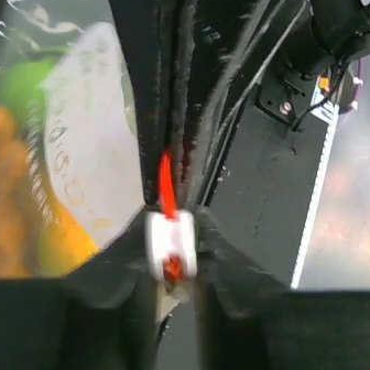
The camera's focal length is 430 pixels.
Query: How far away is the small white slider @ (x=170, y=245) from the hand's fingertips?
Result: I estimate 1.8 inches.
